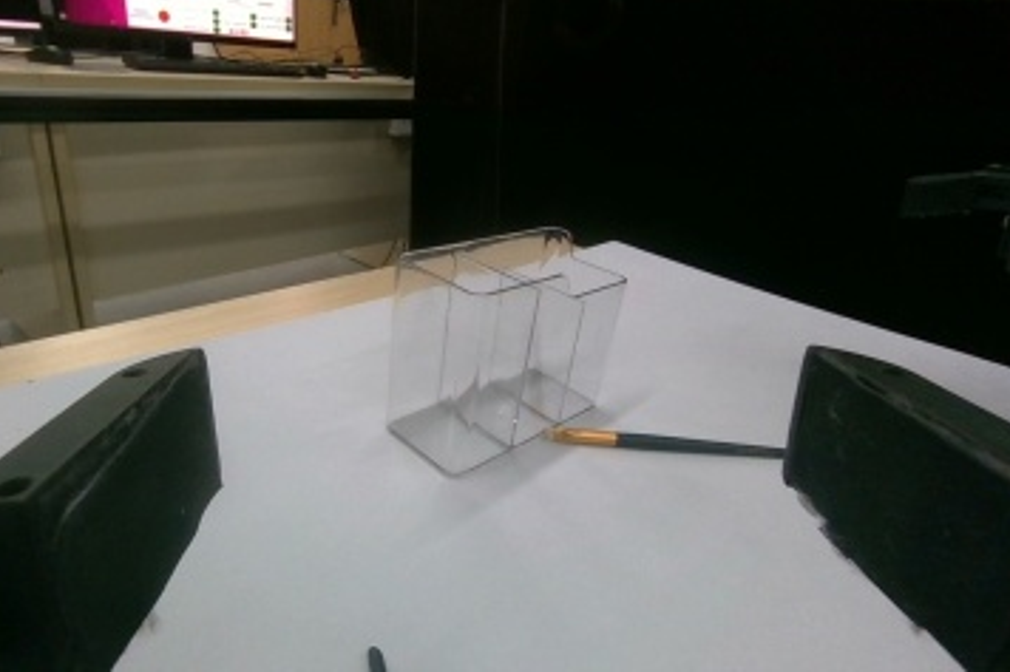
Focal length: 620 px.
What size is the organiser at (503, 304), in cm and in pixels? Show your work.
Real size ≈ 12.9 cm
Edge pixels: (500, 454), (512, 234)
Size in the image = sqrt((512 - 500)^2 + (454 - 234)^2) = 220 px
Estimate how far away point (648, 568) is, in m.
0.264
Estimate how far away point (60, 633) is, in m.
0.057
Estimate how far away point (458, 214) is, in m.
1.499
